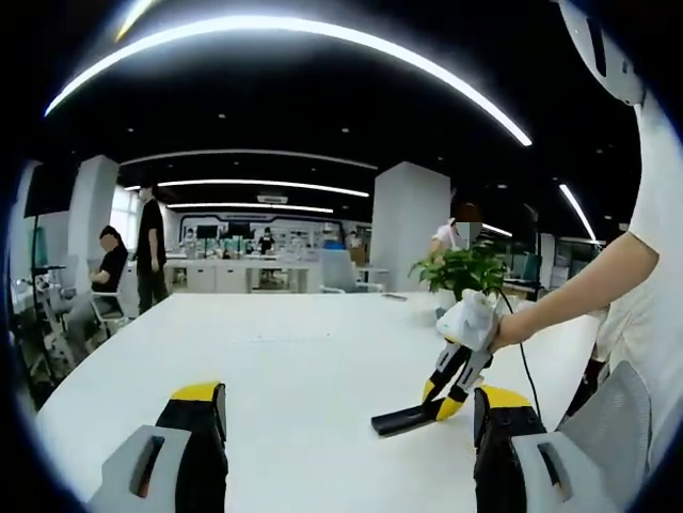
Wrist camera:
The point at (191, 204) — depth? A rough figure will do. about 158 inches
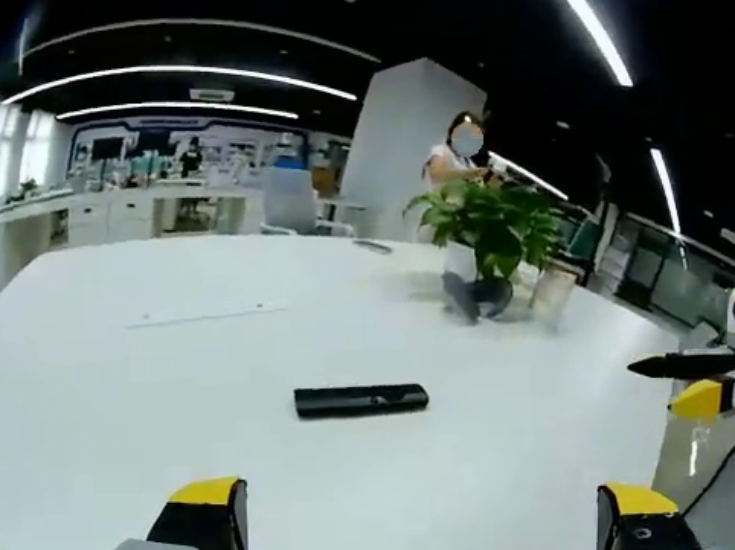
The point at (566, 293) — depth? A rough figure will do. about 26 inches
